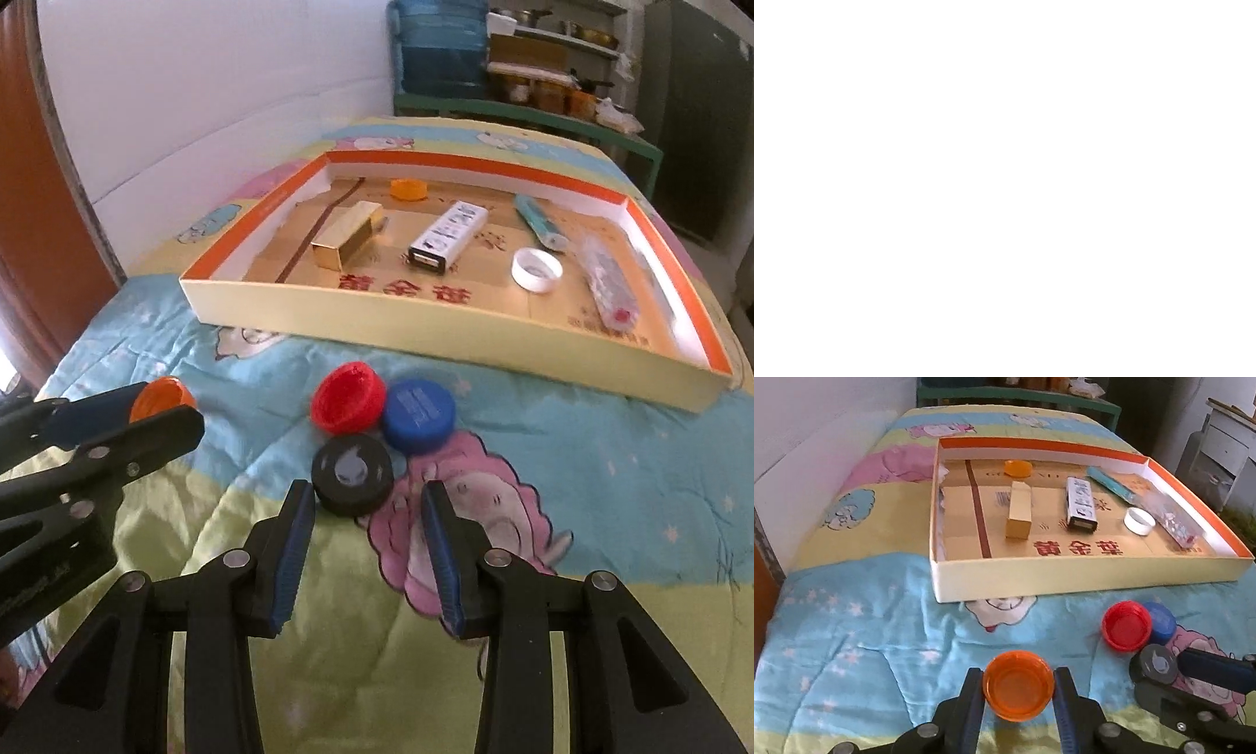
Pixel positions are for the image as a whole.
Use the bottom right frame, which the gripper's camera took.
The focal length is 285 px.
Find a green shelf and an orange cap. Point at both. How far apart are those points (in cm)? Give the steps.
Green shelf: at (1018, 394), depth ≈ 84.7 cm
Orange cap: at (1018, 691), depth ≈ 11.9 cm
Offset in the image plane ≈ 80.6 cm
Depth offset = 84.7 − 11.9 = 72.8 cm
Distance = √(offset in the image plane² + depth offset²) = √(80.6² + 72.8²) = 108.6 cm
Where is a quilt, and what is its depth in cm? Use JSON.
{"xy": [861, 649], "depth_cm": 14.0}
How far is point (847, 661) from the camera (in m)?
0.134
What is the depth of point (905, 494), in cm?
25.1
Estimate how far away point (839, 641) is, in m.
0.141
